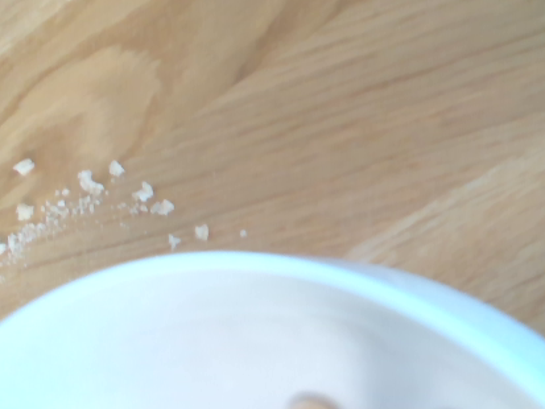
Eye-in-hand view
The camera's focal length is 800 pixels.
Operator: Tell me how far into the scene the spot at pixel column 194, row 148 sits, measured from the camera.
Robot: About 20.4 cm.
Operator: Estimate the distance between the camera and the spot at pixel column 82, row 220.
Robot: About 21.7 cm.
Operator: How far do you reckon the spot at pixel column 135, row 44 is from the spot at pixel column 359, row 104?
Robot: About 6.7 cm.
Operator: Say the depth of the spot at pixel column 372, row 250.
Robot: About 18.1 cm.
